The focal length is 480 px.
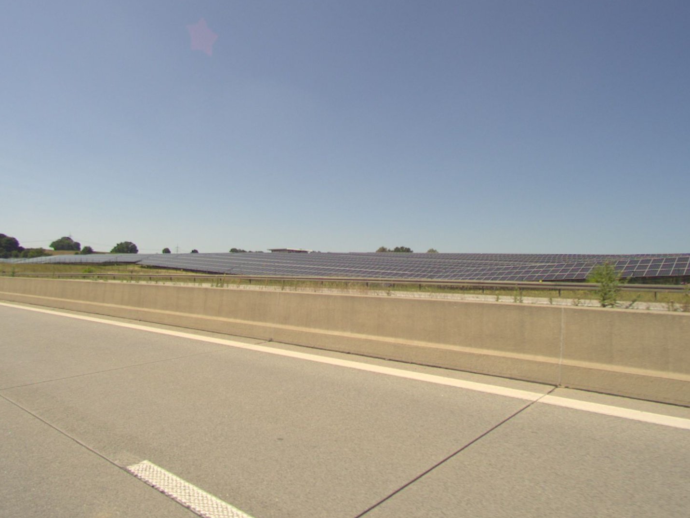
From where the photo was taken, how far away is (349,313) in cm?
775

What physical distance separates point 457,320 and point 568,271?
53.6 metres

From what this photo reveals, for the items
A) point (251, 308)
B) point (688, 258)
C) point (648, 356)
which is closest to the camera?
point (648, 356)

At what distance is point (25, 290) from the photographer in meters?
17.6

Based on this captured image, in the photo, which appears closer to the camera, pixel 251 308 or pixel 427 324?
pixel 427 324

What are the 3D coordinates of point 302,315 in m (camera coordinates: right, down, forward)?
(-0.74, 0.96, 8.40)

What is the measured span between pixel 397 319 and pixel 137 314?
25.5ft

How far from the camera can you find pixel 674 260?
4983 cm

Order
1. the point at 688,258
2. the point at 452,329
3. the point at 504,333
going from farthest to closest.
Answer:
1. the point at 688,258
2. the point at 452,329
3. the point at 504,333

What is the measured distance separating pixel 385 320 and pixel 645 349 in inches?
130

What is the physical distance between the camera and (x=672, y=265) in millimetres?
48355

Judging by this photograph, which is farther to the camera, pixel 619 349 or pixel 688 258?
pixel 688 258

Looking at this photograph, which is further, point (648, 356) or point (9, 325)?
point (9, 325)

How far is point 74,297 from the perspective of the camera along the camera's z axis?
1467 centimetres

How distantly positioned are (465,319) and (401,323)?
1017 mm

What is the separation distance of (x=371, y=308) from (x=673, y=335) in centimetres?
384

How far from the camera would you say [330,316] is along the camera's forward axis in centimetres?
799

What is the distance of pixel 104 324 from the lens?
37.5 feet

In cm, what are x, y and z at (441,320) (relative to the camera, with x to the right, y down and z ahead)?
(133, 83, 670)

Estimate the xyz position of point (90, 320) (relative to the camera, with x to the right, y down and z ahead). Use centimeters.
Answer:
(-662, 155, 1228)

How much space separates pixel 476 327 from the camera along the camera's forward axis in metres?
6.47

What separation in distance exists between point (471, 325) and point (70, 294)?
43.9ft

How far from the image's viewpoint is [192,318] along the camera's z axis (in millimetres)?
10396
